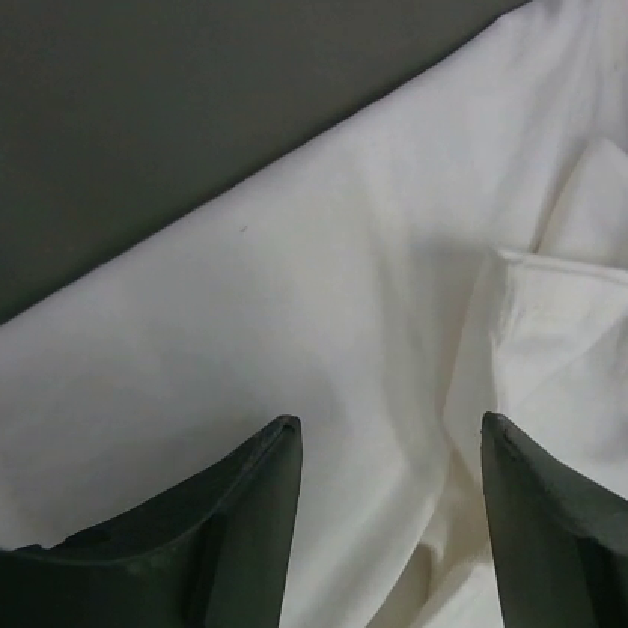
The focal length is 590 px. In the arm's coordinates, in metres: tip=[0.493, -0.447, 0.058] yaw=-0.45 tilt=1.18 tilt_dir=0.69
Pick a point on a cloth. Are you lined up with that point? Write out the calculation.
Cloth: pixel (309, 295)
Spot straight below the gripper: (335, 429)
Error right in the picture ≈ -0.011 m
Error up in the picture ≈ 0.037 m
Picture right, in the arm's axes = (cos(yaw), sin(yaw)) = (cos(-0.45), sin(-0.45)) = (0.900, -0.435)
Picture up, in the arm's axes = (-sin(yaw), cos(yaw)) = (0.435, 0.900)
Move = error right · picture right + error up · picture up = -0.011 · (0.900, -0.435) + 0.037 · (0.435, 0.900) = (0.006, 0.038) m
Target = tip + move = (0.493, -0.447) + (0.006, 0.038) = (0.499, -0.409) m
Length of the move = √(0.006² + 0.038²) = 0.038 m
Lined up (within 0.02 m)? 0.038 ≥ 0.02, so no
